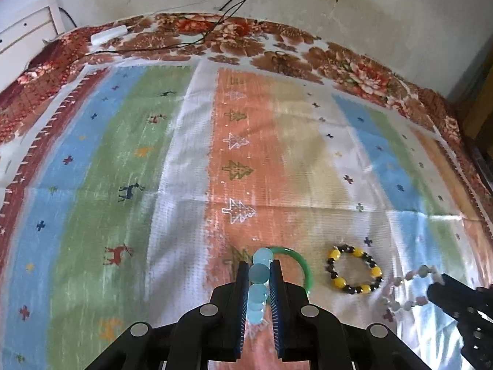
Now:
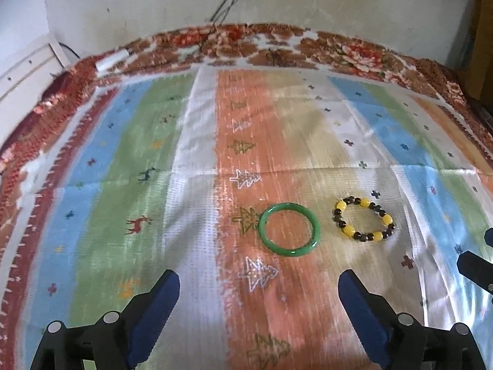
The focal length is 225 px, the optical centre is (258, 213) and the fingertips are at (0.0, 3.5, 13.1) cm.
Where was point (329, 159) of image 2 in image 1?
[328, 198]
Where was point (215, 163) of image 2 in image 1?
[207, 187]
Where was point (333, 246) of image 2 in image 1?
[322, 298]
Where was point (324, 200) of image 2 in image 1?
[319, 246]
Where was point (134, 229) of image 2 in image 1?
[114, 259]
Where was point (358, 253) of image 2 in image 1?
[345, 305]
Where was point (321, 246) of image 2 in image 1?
[311, 297]
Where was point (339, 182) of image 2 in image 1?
[336, 226]
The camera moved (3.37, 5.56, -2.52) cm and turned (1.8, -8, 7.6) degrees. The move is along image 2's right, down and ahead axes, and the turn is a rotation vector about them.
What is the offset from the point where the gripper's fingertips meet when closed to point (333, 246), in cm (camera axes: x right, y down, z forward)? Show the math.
In image 1: (322, 298)
Lens distortion: too large to triangulate
Depth by eye ≈ 25.2 cm
Right of the camera ≈ 8.8 cm
Down from the camera ≈ 3.9 cm
From the fingertips = (right, down, depth) − fingertips = (8.8, 3.9, 25.2) − (0.0, 3.5, 13.1) = (8.8, 0.4, 12.1) cm
Between the fingers? no
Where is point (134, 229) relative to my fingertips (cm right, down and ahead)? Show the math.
In image 1: (114, 259)
Lens distortion: too large to triangulate
Depth by eye ≈ 24.5 cm
Right of the camera ≈ -15.1 cm
Down from the camera ≈ 1.9 cm
From the fingertips = (right, down, depth) − fingertips = (-15.1, 1.9, 24.5) − (0.0, 3.5, 13.1) = (-15.1, -1.6, 11.4) cm
Between the fingers? no
